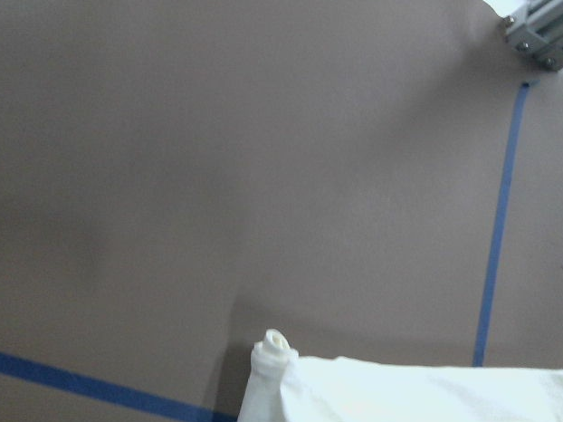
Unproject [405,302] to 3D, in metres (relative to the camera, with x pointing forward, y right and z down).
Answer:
(0.299, 0.088, 0.064)

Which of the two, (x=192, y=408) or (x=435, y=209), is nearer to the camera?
(x=192, y=408)

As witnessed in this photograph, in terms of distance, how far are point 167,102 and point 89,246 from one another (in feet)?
0.336

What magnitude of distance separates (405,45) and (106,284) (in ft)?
0.959

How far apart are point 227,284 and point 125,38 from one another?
0.171m

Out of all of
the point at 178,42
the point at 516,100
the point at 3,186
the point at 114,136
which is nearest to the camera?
the point at 3,186

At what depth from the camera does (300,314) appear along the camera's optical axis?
0.271 m

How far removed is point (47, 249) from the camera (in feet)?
0.758

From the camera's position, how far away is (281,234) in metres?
0.278

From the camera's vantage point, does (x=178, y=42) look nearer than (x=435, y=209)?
Yes

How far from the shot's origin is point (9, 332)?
217 mm

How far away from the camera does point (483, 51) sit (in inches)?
14.93

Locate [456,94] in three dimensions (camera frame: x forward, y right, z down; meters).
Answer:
(0.357, 0.148, -0.099)

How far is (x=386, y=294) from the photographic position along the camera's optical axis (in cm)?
29.4

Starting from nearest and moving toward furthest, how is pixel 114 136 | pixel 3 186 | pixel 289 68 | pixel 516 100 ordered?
pixel 3 186 < pixel 114 136 < pixel 289 68 < pixel 516 100

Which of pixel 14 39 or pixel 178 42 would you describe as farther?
pixel 178 42

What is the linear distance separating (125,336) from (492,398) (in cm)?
25.2

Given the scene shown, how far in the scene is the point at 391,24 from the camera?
1.147ft

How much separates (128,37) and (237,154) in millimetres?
102

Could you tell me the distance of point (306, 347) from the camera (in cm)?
26.7

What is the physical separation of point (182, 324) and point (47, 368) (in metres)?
0.072

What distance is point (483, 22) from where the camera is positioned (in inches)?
15.23

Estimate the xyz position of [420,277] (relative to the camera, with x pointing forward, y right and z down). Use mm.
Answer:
(307, 101, 49)
